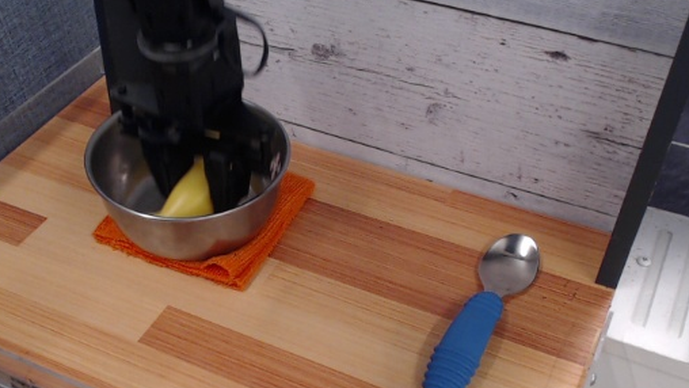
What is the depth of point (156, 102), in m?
0.439
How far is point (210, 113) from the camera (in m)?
0.439
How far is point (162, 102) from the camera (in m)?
0.435
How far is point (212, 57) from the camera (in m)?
0.422
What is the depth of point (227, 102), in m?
0.445
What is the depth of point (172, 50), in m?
0.399
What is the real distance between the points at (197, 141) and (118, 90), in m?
0.053
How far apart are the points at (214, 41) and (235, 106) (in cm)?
4.2
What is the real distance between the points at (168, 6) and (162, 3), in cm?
0.3
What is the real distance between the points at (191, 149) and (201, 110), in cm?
3.6
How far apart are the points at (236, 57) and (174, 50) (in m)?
0.053
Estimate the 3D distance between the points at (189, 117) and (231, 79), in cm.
3.4
